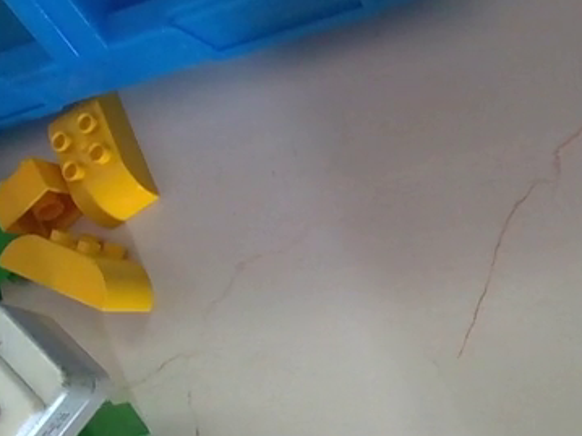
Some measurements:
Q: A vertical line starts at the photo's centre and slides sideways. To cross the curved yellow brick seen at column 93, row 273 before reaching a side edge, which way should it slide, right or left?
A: left
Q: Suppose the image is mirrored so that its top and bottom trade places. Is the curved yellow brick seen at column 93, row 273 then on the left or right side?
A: left
